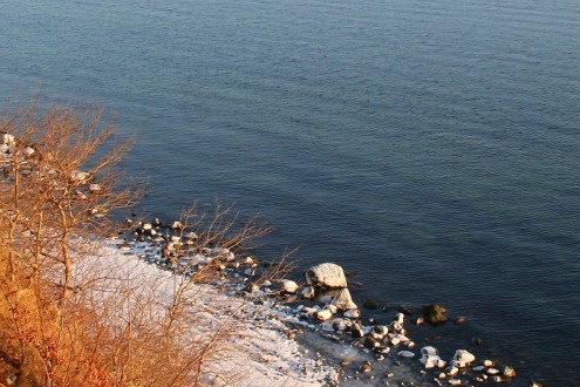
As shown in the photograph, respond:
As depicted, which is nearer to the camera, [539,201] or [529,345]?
[529,345]

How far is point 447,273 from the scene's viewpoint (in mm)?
29269

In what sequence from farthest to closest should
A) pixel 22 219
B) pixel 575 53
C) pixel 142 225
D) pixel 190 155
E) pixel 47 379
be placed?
pixel 575 53 → pixel 190 155 → pixel 142 225 → pixel 22 219 → pixel 47 379

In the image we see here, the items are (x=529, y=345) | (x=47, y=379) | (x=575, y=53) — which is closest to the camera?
(x=47, y=379)

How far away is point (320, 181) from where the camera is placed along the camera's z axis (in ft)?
118

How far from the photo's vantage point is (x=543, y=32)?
5453 cm

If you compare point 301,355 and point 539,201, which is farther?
point 539,201

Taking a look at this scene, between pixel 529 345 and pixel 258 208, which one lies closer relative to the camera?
pixel 529 345

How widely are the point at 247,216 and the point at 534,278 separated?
34.2ft

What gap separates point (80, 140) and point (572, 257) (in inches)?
665

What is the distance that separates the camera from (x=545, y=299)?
27.5 metres

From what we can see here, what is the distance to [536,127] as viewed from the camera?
39765 millimetres

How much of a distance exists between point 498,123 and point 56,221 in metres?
22.5

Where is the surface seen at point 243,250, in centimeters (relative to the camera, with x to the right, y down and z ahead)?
(-149, 184, 3119)

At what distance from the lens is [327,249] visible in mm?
31155

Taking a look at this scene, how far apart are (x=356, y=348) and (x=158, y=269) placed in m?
7.00

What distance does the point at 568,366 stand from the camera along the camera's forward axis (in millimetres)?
24553

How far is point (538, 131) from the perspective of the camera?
3925 centimetres

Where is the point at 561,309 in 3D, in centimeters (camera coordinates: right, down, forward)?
(795, 337, 2697)

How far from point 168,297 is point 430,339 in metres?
7.33

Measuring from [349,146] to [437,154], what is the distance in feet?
12.3

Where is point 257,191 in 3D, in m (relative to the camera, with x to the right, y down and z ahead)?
(-1.18, -0.09, 35.36)

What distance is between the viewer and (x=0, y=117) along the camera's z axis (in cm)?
4164
